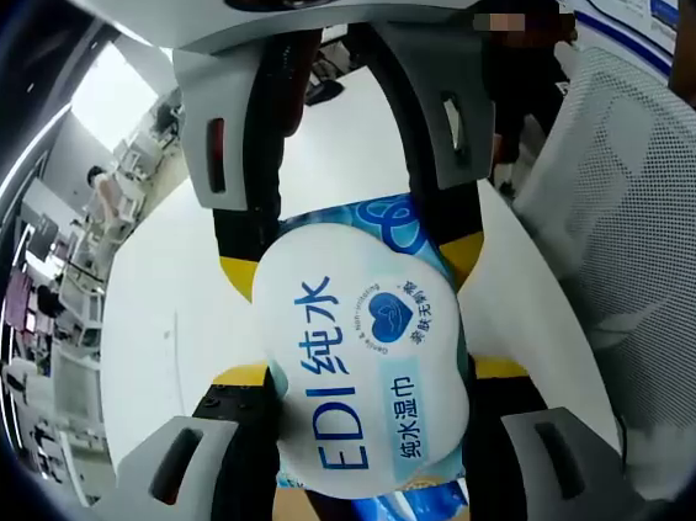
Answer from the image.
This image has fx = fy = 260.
[request] Checking: how far is the wipes pack near (364, 367) from my camera right now (mm)? A rough figure will do.
[reply] I'd say 81 mm.
[request] What's the depth of the point at (408, 70) in this frame (mm)? A rough figure will do.
[reply] Close to 56 mm.
[request] How far away from the viewer does the point at (389, 246) sit (mm)? A rough figure will do.
[reply] It's 94 mm away.
[request] What's the distance from my viewpoint to the point at (320, 320) (mm)? A rough figure will do.
[reply] I'd estimate 87 mm.
[request] Of the two, the point at (233, 202) and the point at (481, 345), which is closest to the camera?
[reply] Going with the point at (233, 202).
[request] Tell me how far into the scene the point at (299, 312) sits, measured from the camera. Answer in mm. A rough figure will do.
[reply] Maybe 90 mm.
